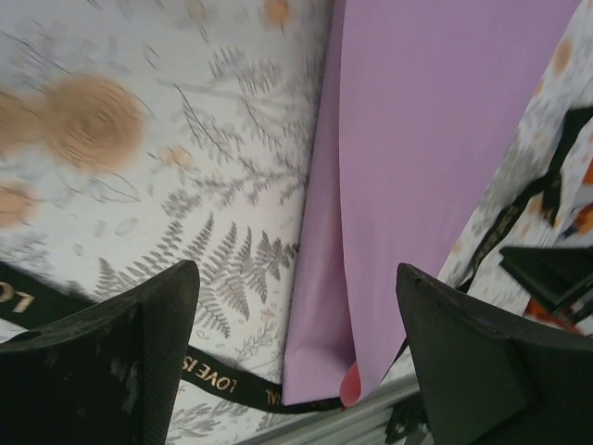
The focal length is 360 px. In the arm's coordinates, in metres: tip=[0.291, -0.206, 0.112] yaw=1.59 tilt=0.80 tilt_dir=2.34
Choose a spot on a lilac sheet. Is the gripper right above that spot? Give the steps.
Lilac sheet: pixel (429, 95)
Where the gripper would land: (199, 208)
Offset right in the picture ≈ 0.150 m
Offset up in the picture ≈ 0.065 m
Picture right, in the arm's axes = (cos(yaw), sin(yaw)) = (cos(1.59), sin(1.59)) = (-0.019, 1.000)
Picture up, in the arm's axes = (-sin(yaw), cos(yaw)) = (-1.000, -0.019)
Move = offset right × picture right + offset up × picture up = 0.150 × (-0.019, 1.000) + 0.065 × (-1.000, -0.019) = (-0.068, 0.149) m
New position = tip + move = (0.291, -0.206) + (-0.068, 0.149) = (0.223, -0.057) m
Length of the move = √((-0.068)² + 0.149²) = 0.164 m
Lined up (within 0.02 m)? 0.164 ≥ 0.02, so no
